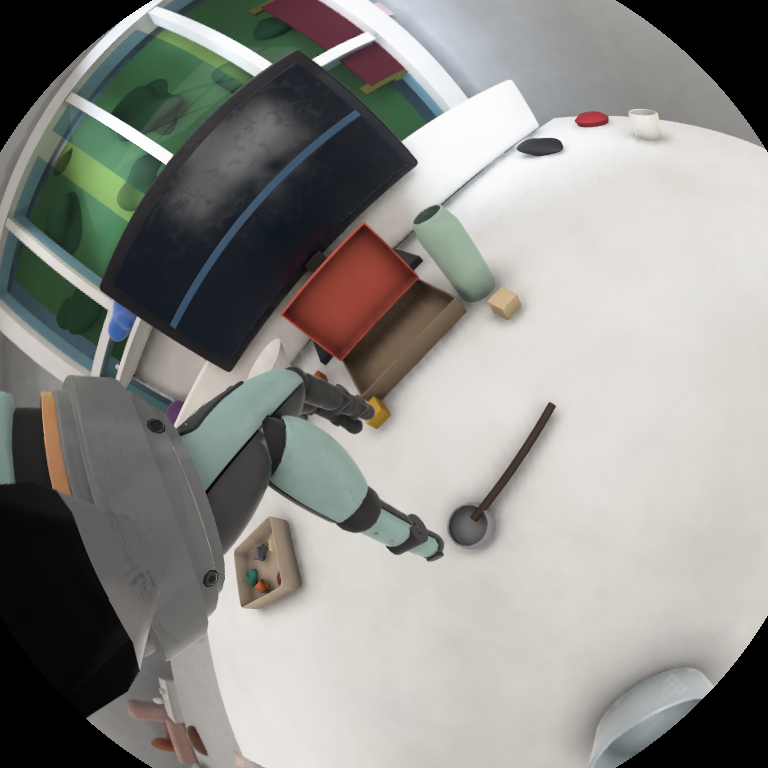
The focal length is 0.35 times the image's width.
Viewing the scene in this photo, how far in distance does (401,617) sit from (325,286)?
0.437m

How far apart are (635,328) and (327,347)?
0.407 metres

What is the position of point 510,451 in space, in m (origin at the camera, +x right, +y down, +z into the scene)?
(0.115, 0.061, 0.222)

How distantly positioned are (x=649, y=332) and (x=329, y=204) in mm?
516

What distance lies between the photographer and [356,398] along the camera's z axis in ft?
0.536

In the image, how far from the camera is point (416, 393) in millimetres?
333

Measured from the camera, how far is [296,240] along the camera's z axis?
1.421 ft

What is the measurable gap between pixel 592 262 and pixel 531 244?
103mm

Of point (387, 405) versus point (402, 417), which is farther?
point (387, 405)

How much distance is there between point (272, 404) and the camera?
0.266 ft

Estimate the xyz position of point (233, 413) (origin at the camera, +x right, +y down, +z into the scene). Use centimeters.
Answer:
(-4.1, 0.8, 6.6)

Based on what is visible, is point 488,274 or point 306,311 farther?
point 306,311

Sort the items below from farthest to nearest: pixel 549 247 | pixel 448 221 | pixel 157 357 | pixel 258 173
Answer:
1. pixel 157 357
2. pixel 258 173
3. pixel 549 247
4. pixel 448 221

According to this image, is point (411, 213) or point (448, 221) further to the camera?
point (411, 213)

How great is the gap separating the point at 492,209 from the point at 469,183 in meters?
0.211

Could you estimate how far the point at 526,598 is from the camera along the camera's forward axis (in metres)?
0.145

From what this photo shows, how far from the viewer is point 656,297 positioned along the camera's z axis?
164 mm

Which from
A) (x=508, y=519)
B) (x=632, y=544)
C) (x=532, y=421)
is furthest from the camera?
(x=532, y=421)

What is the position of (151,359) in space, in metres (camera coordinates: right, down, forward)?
(-1.001, -0.106, 0.859)

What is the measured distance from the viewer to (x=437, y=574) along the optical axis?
0.670ft

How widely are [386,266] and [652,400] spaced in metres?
0.386

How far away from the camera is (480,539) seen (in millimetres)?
197

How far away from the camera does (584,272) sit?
23.8cm
